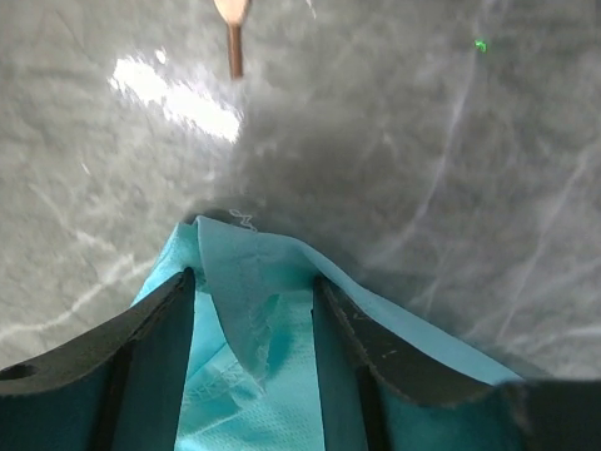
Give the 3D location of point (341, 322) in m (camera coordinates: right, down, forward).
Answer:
(0.008, 0.020, 0.104)

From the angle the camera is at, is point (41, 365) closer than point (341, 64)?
Yes

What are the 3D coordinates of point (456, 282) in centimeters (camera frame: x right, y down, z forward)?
(4.6, 1.7, 14.7)

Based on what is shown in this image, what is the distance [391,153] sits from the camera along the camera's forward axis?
131 millimetres

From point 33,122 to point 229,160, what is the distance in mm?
61

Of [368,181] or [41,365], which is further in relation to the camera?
[368,181]

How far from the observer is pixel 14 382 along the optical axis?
0.064 m

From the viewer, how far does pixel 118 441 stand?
0.253 feet

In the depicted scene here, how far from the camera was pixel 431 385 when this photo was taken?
0.072m

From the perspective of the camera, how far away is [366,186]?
0.446 ft

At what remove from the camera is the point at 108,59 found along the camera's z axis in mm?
128

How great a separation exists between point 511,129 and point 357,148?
38mm

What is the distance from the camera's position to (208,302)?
0.526 feet

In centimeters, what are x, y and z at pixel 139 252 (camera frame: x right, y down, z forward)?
(-5.3, 0.9, 15.8)

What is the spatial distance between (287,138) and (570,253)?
0.083m

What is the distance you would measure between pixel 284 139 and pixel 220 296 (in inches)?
2.12

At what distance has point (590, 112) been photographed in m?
0.119

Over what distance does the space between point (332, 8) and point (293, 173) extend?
4.4 cm

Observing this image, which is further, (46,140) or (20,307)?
(20,307)

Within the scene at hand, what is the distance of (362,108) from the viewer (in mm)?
126

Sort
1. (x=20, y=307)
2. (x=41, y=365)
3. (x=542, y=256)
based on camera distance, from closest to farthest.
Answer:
(x=41, y=365), (x=542, y=256), (x=20, y=307)

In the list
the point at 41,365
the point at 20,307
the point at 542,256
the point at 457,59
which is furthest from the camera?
the point at 20,307
